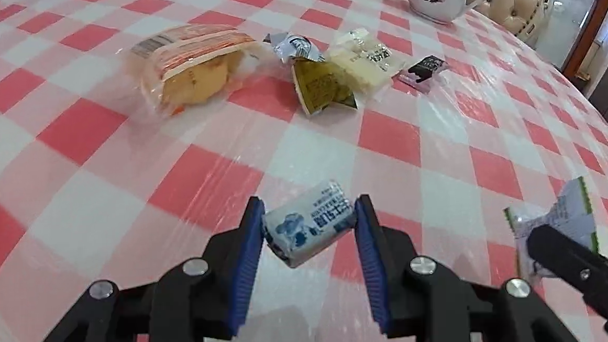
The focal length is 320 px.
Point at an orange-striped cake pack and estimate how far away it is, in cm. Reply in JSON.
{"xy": [192, 68], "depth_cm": 20.7}
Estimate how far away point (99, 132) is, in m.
0.197
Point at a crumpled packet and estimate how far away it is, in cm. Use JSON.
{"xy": [561, 220], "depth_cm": 12.1}
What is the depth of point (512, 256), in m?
0.194
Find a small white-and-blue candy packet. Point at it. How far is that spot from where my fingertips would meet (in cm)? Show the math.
Where the fingertips would meet: at (310, 211), depth ~ 13.1 cm
Small white-and-blue candy packet: at (308, 230), depth ~ 11.3 cm
Ahead = object depth - fingertip depth = 11.3 - 13.1 = -1.8 cm
Right of the fingertips ~ -0.1 cm
Down from the fingertips ~ 0.3 cm
Straight-line distance = sqrt(ahead**2 + right**2 + down**2) = sqrt((-1.8)**2 + (-0.1)**2 + 0.3**2) = 1.8 cm
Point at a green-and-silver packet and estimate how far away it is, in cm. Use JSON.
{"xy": [320, 86], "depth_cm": 26.1}
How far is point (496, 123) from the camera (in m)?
0.340
